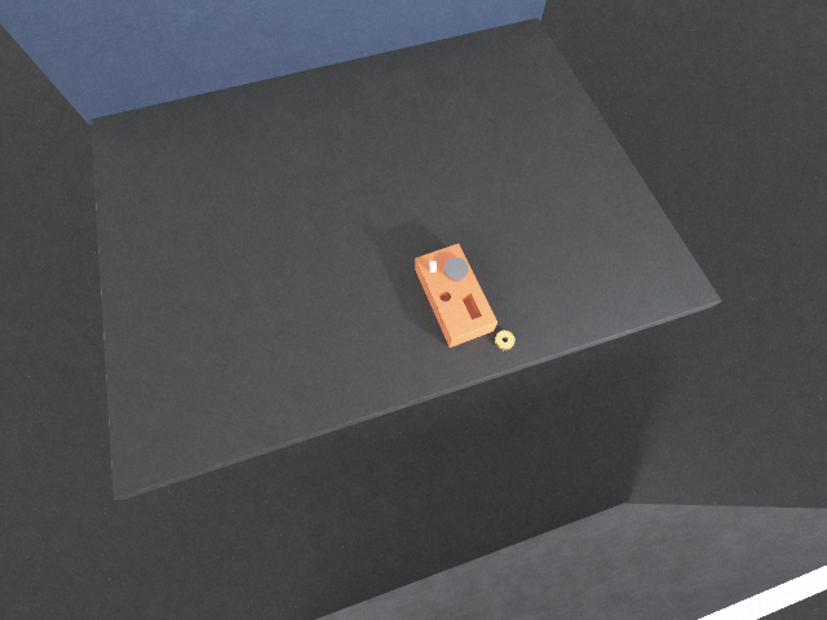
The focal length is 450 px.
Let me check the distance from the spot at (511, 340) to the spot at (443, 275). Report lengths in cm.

15.8

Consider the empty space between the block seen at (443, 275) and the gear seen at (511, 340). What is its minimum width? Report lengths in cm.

0.8

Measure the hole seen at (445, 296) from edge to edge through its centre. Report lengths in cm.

1.9

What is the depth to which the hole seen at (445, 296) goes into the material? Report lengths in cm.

2.0

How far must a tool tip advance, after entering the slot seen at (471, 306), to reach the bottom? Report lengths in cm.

2.3

